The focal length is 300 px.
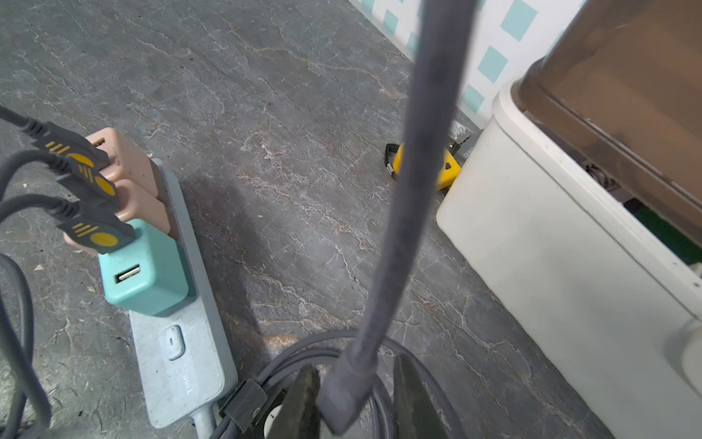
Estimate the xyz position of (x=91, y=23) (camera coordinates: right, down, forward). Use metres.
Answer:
(-0.306, -0.216, 0.354)

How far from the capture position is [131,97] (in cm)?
30.9

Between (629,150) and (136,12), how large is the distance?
50.7 centimetres

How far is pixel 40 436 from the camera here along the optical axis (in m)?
0.177

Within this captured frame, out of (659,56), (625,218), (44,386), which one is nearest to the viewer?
(659,56)

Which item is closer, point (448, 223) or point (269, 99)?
point (448, 223)

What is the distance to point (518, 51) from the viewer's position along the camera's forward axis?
1.100 ft

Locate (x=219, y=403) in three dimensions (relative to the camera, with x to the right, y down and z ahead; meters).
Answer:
(-0.082, 0.107, 0.191)

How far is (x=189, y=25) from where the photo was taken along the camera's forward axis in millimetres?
378

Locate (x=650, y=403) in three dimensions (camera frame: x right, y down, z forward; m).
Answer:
(0.171, 0.098, 0.174)

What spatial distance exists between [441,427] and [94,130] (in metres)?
0.360

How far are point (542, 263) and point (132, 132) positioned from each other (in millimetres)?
359

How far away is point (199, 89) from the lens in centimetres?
32.8

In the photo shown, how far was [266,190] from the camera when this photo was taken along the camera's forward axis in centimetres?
27.8

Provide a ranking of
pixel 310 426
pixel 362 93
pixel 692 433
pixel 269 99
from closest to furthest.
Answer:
1. pixel 310 426
2. pixel 692 433
3. pixel 269 99
4. pixel 362 93

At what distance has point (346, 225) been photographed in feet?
0.894

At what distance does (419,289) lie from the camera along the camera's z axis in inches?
9.97

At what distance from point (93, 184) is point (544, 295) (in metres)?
0.264

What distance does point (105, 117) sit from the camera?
293 mm

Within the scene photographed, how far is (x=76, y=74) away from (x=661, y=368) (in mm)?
519

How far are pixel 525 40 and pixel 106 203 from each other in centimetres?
39.5

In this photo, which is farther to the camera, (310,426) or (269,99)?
(269,99)
